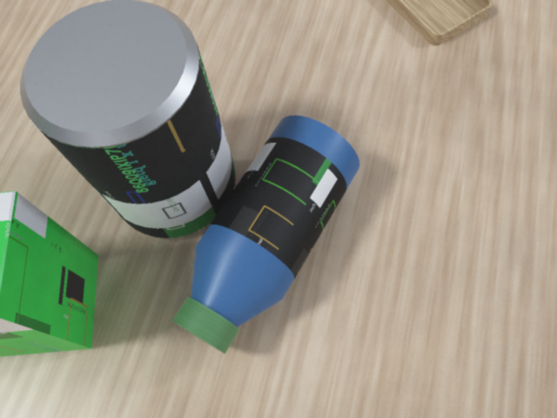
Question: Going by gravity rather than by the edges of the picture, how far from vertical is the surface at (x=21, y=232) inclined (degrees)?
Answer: about 0°

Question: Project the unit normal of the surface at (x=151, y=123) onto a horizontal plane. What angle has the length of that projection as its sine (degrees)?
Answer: about 45°

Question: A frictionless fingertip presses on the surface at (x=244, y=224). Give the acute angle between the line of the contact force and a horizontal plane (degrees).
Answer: about 82°

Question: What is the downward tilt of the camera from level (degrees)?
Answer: about 66°

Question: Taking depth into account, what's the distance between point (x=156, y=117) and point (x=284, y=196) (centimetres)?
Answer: about 7 cm

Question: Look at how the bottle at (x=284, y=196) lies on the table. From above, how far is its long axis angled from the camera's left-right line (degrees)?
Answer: about 59°

